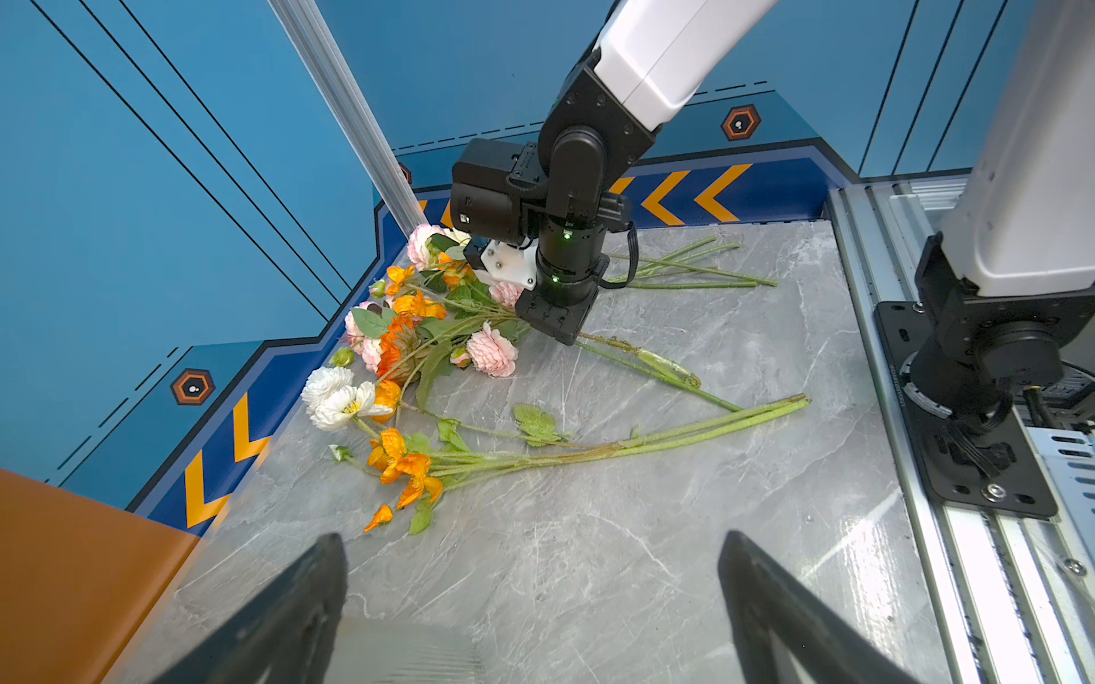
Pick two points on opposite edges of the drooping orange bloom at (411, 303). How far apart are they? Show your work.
True span ≈ 6.6 cm
Opposite edges: (392, 302), (441, 305)
Apparent span = sqrt((441 - 392)^2 + (305 - 302)^2) = 49 px
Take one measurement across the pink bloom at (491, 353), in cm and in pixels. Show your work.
True span ≈ 6.8 cm
Opposite edges: (471, 335), (512, 372)
Apparent span = sqrt((512 - 471)^2 + (372 - 335)^2) = 55 px
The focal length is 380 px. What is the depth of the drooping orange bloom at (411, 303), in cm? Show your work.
Depth = focal length * true span / apparent span = 380 * 6.6 / 49 = 51.2 cm
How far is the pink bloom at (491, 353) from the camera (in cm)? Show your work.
Depth = focal length * true span / apparent span = 380 * 6.8 / 55 = 47.0 cm
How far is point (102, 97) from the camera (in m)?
0.405
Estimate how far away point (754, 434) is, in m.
0.371
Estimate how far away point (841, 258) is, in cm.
47.5
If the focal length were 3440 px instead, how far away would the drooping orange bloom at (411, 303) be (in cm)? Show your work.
Depth = focal length * true span / apparent span = 3440 * 6.6 / 49 = 463.3 cm
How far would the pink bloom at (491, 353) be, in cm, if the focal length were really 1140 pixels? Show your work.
Depth = focal length * true span / apparent span = 1140 * 6.8 / 55 = 140.9 cm
